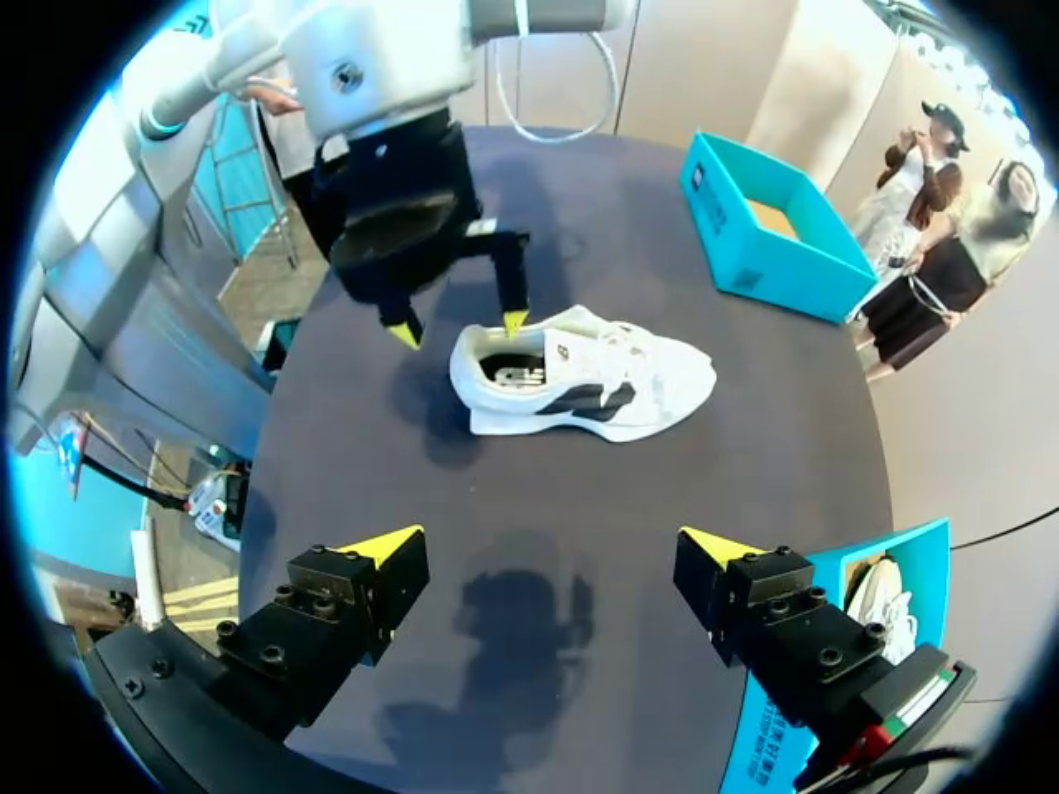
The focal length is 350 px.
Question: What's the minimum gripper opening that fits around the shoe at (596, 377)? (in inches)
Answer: I'd put it at 5.0 inches.

